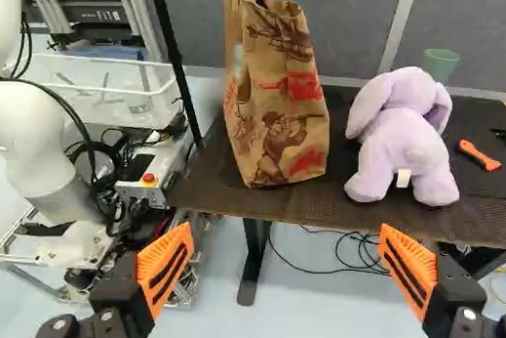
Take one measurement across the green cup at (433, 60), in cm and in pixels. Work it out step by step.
Actual span ~ 9.4 cm
Edges: (423, 55), (453, 70)
Span in pixels = sqrt((453 - 423)**2 + (70 - 55)**2) = 34 px
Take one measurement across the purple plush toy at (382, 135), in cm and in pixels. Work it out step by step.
Actual span ~ 20.0 cm
Edges: (345, 135), (441, 137)
Span in pixels = sqrt((441 - 345)**2 + (137 - 135)**2) = 96 px
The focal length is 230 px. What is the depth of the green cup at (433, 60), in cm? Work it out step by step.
Distance = focal length * actual span / span in pixels = 230 * 9.4 / 34 = 63.6 cm
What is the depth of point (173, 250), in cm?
14.8
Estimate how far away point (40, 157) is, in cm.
43.3
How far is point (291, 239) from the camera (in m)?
1.147
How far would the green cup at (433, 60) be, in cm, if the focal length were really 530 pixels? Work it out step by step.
Distance = focal length * actual span / span in pixels = 530 * 9.4 / 34 = 146.5 cm
